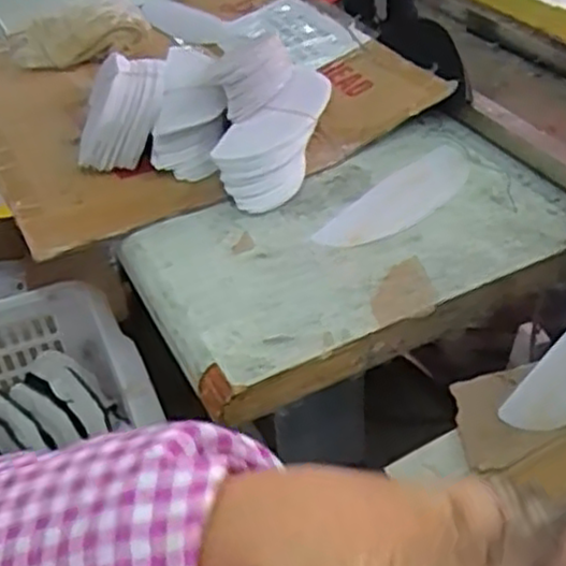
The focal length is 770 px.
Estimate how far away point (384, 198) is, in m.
0.772
